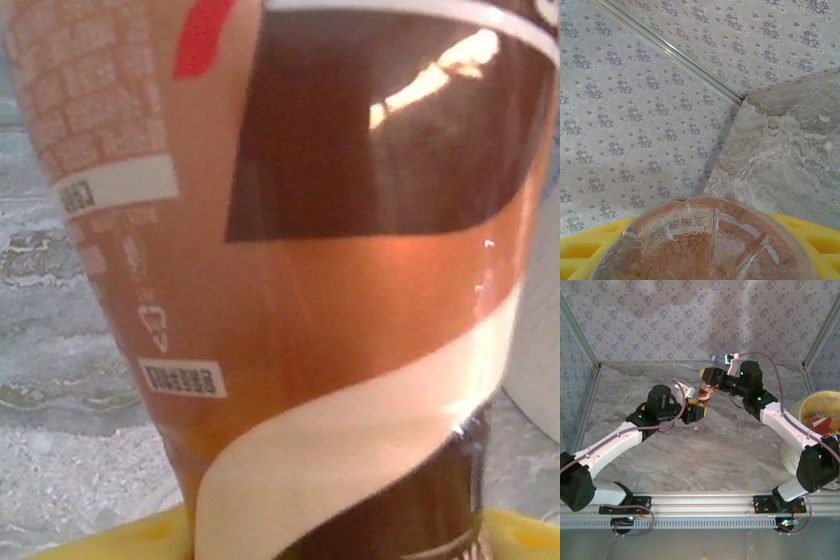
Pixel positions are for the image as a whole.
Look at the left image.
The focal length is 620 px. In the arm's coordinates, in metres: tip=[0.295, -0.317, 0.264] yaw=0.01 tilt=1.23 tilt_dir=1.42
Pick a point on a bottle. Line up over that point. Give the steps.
Bottle: pixel (342, 327)
Going straight down, the gripper lands at: (342, 543)
Gap right in the image ≈ -0.020 m
Gap up in the image ≈ -0.002 m
Image right, in the arm's axes = (cos(yaw), sin(yaw)) = (cos(0.01), sin(0.01)) = (1.000, 0.010)
Image up, in the arm's axes = (-sin(yaw), cos(yaw)) = (-0.010, 1.000)
Move = gap right * image right + gap up * image up = -0.020 * (1.000, 0.010) + (-0.002) * (-0.010, 1.000) = (-0.020, -0.002) m
Goal = tip + move = (0.295, -0.317) + (-0.020, -0.002) = (0.275, -0.319) m
Distance to move = sqrt((-0.020)^2 + (-0.002)^2) = 0.02010 m
Already lined up (within 0.02 m)? 0.02010 >= 0.02, so no
